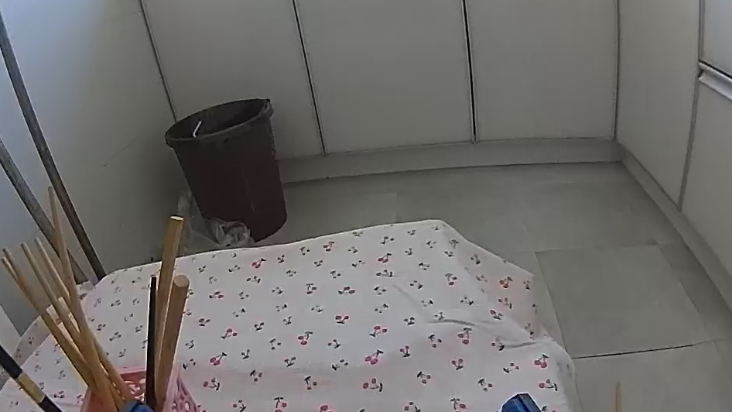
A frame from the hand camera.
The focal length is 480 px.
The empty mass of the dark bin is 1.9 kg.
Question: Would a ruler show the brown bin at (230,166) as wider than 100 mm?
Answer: yep

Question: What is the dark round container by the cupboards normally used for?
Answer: It is normally used for holding rubbish.

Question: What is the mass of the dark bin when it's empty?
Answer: The dark bin has an empty mass of 1.9 kg.

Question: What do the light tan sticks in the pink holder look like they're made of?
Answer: They seem to be made of wood.

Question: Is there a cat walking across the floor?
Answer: No, there isn't.

